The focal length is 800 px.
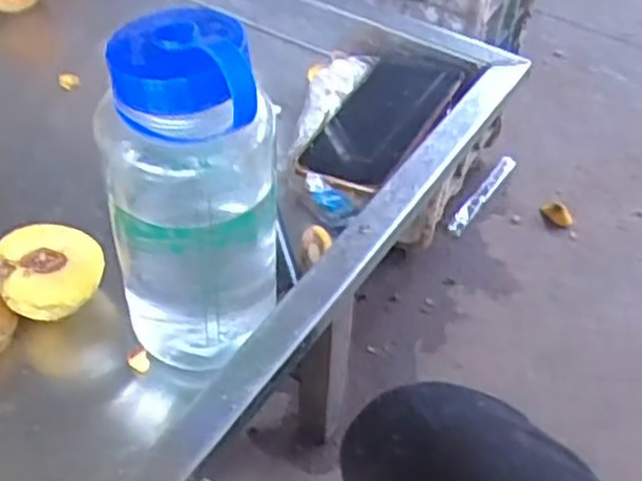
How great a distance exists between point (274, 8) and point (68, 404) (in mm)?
428

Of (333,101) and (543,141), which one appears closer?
(333,101)

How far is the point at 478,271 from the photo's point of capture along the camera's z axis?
109.7 centimetres

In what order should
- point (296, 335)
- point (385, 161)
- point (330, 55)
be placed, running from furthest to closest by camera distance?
point (330, 55) > point (385, 161) > point (296, 335)

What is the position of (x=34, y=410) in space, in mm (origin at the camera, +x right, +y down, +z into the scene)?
(-170, 100, 481)

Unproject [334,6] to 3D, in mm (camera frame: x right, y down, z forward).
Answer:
(12, -207, 711)

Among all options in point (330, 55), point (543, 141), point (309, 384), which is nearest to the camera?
point (330, 55)

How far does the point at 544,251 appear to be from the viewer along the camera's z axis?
1.129 m

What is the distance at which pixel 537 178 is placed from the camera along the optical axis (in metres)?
1.220

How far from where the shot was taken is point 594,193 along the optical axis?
1.191m

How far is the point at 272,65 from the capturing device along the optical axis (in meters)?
0.771

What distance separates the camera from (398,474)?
46.6 cm

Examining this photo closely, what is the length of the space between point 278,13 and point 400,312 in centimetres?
44.2

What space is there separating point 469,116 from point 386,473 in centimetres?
27.6

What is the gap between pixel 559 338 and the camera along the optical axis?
1.025m

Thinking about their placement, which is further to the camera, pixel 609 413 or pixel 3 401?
pixel 609 413

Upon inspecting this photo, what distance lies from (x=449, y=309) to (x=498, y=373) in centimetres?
10.7

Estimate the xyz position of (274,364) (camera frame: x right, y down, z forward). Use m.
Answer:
(-0.025, 0.068, 0.442)

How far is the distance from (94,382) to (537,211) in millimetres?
830

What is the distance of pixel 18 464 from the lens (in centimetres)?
45.5

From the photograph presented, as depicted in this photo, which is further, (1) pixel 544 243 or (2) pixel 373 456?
(1) pixel 544 243

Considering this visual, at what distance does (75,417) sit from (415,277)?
0.652 m

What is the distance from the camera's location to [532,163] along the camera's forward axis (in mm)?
1242
